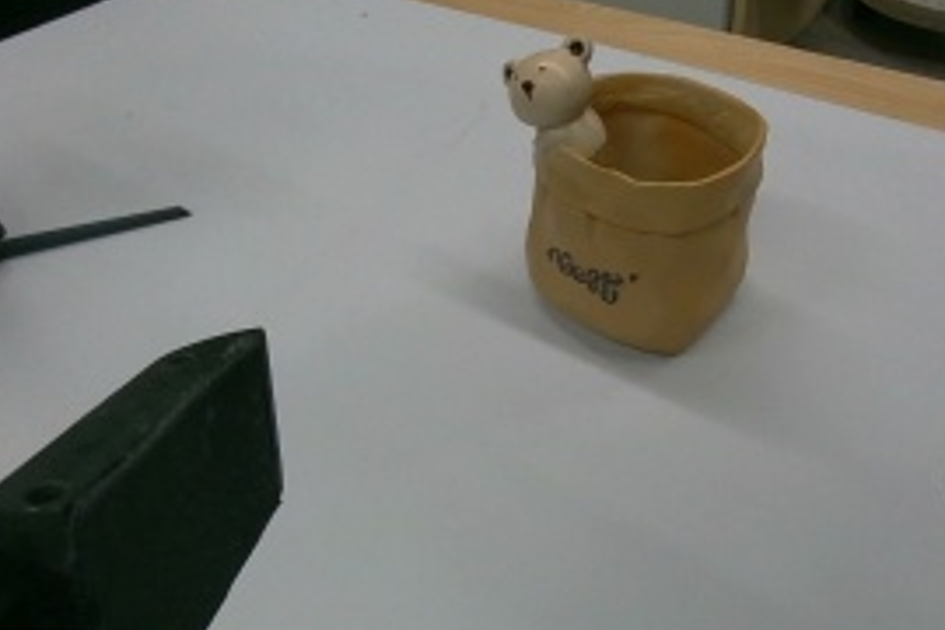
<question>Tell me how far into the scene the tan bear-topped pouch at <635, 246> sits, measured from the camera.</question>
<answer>I'd estimate 25 cm.</answer>
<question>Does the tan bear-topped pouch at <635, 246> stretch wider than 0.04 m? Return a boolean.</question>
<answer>True</answer>
